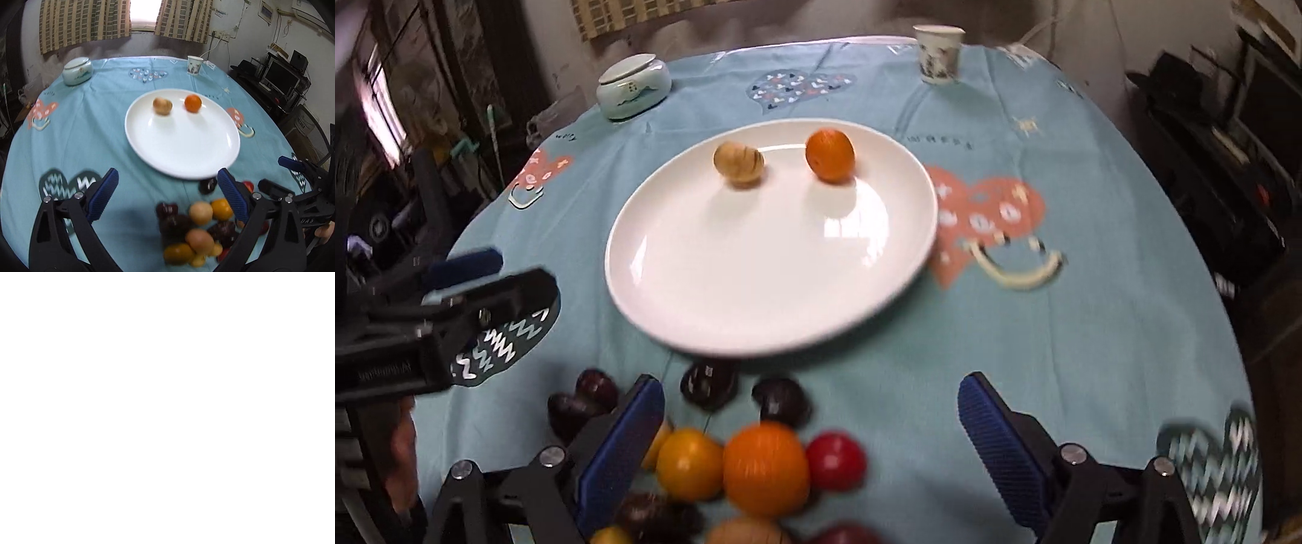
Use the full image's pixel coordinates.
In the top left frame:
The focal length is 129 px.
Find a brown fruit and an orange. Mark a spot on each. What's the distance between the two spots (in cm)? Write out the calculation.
Brown fruit: at (162, 106), depth ≈ 28.3 cm
Orange: at (193, 103), depth ≈ 31.1 cm
Gap across the image ≈ 7.7 cm
Depth gap = 31.1 − 28.3 = 2.8 cm
Straight-line distance = √(gap across the image² + depth gap²) = √(7.7² + 2.8²) = 8.2 cm
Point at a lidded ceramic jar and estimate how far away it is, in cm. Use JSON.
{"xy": [78, 71], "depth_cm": 34.2}
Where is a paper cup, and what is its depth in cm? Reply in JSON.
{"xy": [195, 65], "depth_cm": 49.7}
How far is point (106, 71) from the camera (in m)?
0.46
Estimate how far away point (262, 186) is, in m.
0.12
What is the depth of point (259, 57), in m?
1.04
